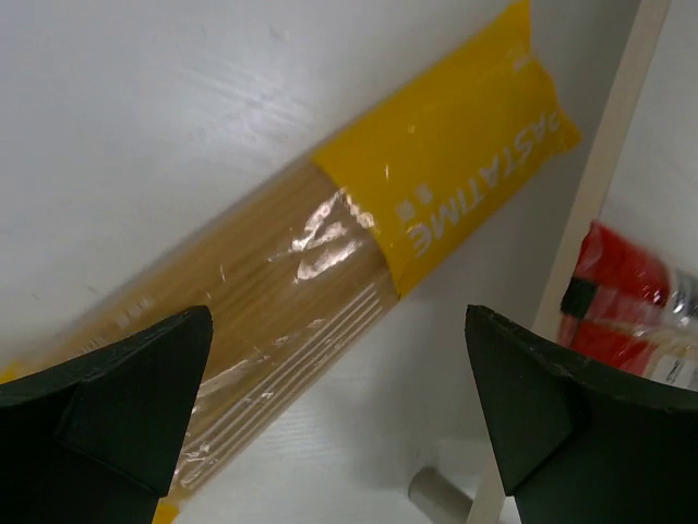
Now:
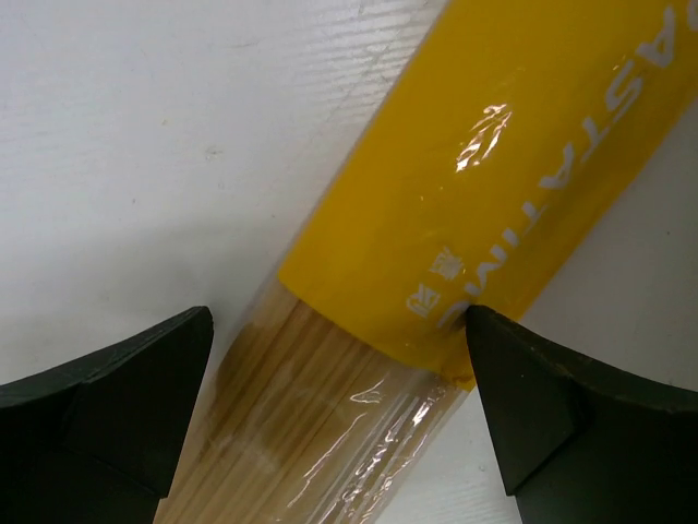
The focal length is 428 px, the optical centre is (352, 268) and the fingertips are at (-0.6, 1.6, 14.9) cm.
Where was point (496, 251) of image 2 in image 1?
[451, 203]
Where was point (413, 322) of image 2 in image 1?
[396, 222]
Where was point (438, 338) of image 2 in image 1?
[405, 246]
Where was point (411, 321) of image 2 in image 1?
[395, 220]
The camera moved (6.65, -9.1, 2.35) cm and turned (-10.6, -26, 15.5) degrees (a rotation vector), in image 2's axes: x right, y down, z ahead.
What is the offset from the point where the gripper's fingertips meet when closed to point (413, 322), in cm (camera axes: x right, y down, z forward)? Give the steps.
Same point in image 1: (396, 222)
Lens distortion: small
Corrected for the turn = (396, 222) rotated by (10.6, 26, -15.5) degrees = (593, 81)
Shift in y = 81 - 322 = -241 px
Pixels from centre = 81 - 268 = -187 px
Depth = (focal length × move down - pixels from centre × move ahead) / shift = (428 × (-9.1) - (-187) × 2.35) / (-241) = (-3894.8 - (-439.45)) / (-241) = -3455.35 / (-241) = 14.3 cm
Right of the camera = (x - centre x) × depth / focal length = (413 - 352) × 14.3 / 428 = 2.0 cm
Down from the camera = (y - centre y) × depth / focal length = (322 - 268) × 14.3 / 428 = 1.8 cm
Offset = (right, down, depth) - fingertips = (2.0, 1.8, 14.3) - (-0.6, 1.6, 14.9) = (2.6, 0.2, -0.6) cm
Is that point where the fingertips would close? maybe
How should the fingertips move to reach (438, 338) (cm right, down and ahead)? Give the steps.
Same point in image 1: (405, 246)
Lens distortion: small
Corrected for the turn = (405, 246) rotated by (10.6, 26, -15.5) degrees = (612, 106)
Shift in y = 106 - 338 = -232 px
Pixels from centre = 106 - 268 = -162 px
Depth = (focal length × move down - pixels from centre × move ahead) / shift = (428 × (-9.1) - (-162) × 2.35) / (-232) = (-3894.8 - (-380.7)) / (-232) = -3514.1 / (-232) = 15.1 cm
Right of the camera = (x - centre x) × depth / focal length = (438 - 352) × 15.1 / 428 = 3.0 cm
Down from the camera = (y - centre y) × depth / focal length = (338 - 268) × 15.1 / 428 = 2.5 cm
Offset = (right, down, depth) - fingertips = (3.0, 2.5, 15.1) - (-0.6, 1.6, 14.9) = (3.6, 0.9, 0.2) cm
Is that point where the fingertips would close? maybe
